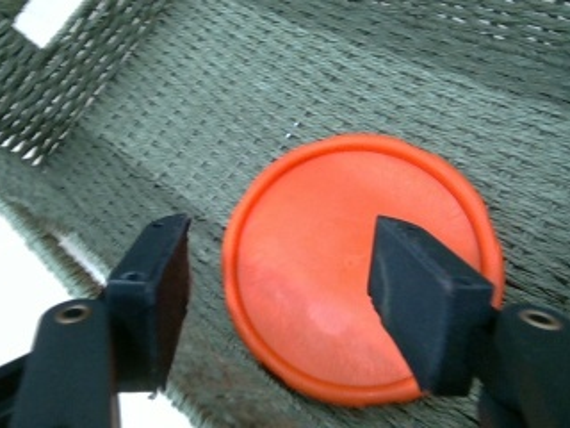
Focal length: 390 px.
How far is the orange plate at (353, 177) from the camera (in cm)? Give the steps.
Physical size ≈ 14.7 cm
Opposite edges: (267, 367), (446, 164)
Size in pixels = √((446 − 267)² + (367 − 164)²) = 271 px
Depth = focal length × physical size ÷ size in pixels = 390 × 14.7 ÷ 271 = 21.2 cm
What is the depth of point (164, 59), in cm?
34.5
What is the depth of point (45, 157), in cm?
34.9
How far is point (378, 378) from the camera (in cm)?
19.2
